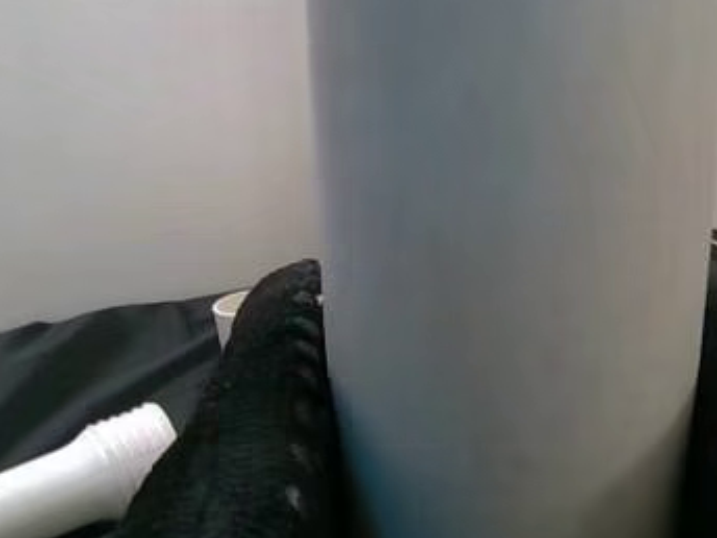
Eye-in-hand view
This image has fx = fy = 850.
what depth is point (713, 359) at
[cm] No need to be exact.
Looks like 7 cm.
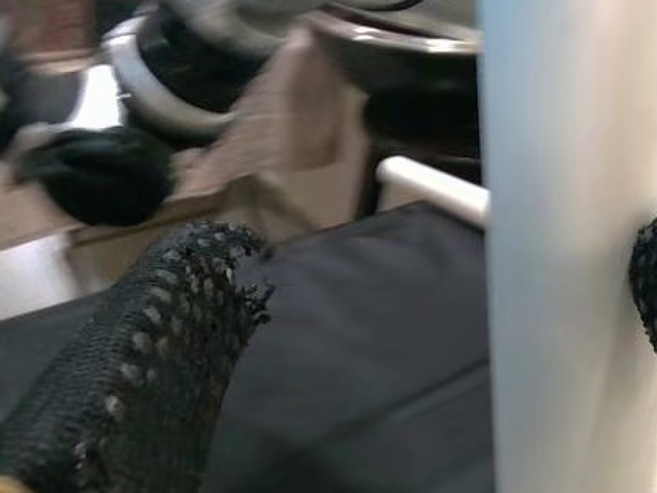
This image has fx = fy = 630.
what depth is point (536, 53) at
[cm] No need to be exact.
Looks like 9 cm.
